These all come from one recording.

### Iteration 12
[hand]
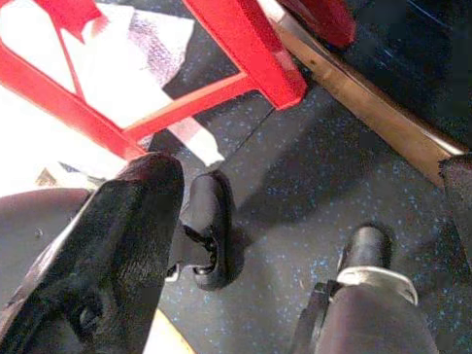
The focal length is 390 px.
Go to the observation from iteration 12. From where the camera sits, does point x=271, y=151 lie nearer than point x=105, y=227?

nope

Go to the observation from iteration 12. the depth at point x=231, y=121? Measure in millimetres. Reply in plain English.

That's 710 millimetres.


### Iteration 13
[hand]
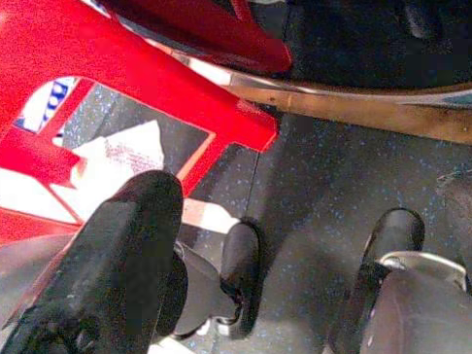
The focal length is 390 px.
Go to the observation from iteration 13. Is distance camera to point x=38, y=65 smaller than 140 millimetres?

nope

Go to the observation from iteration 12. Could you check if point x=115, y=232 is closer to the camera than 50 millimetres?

nope

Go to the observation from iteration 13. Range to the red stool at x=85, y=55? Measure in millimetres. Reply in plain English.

Approximately 336 millimetres.

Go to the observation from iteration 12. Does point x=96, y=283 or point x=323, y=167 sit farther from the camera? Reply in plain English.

Point x=323, y=167 is the farther one.

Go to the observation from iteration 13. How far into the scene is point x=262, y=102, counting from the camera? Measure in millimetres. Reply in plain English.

It's 698 millimetres away.

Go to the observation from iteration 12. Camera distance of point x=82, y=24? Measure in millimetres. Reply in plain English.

That's 796 millimetres.

